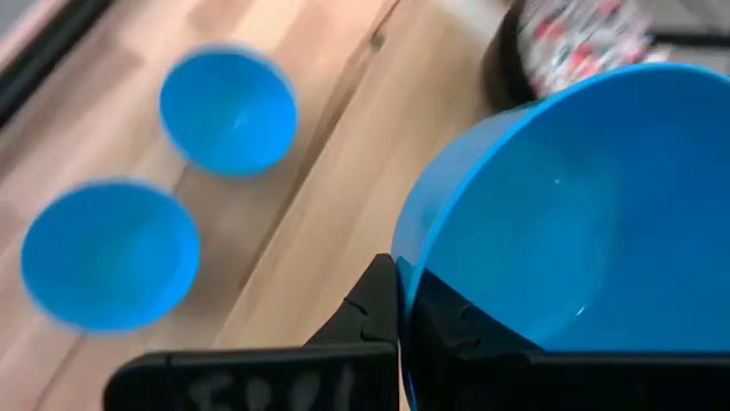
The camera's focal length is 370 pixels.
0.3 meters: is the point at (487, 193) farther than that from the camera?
no
